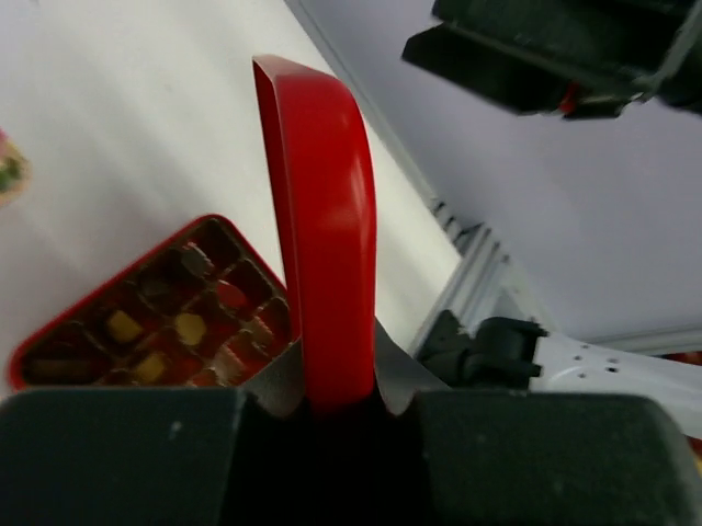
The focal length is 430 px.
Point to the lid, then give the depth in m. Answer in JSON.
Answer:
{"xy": [324, 219], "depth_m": 0.062}

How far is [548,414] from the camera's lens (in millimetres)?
33

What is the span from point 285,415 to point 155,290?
0.329 metres

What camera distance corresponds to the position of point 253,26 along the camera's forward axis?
0.521m

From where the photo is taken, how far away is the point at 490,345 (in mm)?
446

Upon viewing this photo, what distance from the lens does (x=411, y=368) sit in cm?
9.1

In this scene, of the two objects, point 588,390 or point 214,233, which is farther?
point 588,390

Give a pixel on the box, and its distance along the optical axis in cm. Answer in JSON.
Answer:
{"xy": [66, 329], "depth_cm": 27.8}

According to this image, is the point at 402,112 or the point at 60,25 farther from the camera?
the point at 402,112

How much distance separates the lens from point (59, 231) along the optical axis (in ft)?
1.068

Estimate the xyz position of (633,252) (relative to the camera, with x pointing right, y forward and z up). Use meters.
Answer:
(0.423, 0.641, 0.019)

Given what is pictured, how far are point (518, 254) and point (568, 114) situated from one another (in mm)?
548

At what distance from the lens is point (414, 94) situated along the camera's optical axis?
25.90 inches

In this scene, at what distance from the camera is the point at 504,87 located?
25.2 cm

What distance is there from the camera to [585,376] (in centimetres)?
39.8

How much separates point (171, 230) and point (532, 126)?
0.498m

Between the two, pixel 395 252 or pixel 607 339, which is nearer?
pixel 395 252

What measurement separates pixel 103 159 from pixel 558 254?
650 millimetres

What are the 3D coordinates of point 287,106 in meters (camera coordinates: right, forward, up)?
(-0.010, 0.065, 0.024)
